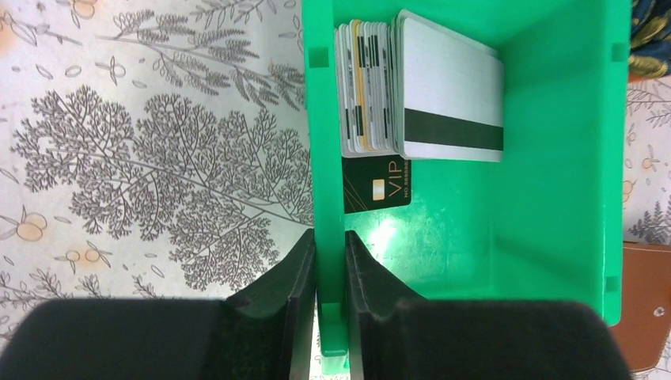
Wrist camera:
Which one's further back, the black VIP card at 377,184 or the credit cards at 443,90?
Farther: the black VIP card
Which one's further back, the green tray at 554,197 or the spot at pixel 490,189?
Farther: the spot at pixel 490,189
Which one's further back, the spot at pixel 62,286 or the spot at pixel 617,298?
Farther: the spot at pixel 62,286
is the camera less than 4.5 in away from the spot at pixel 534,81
No.
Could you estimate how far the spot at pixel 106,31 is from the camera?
Roughly 6.5 in from the viewpoint.
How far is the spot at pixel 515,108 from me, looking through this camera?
Looks like 6.9 in.
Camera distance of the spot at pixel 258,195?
Maybe 7.6 in.
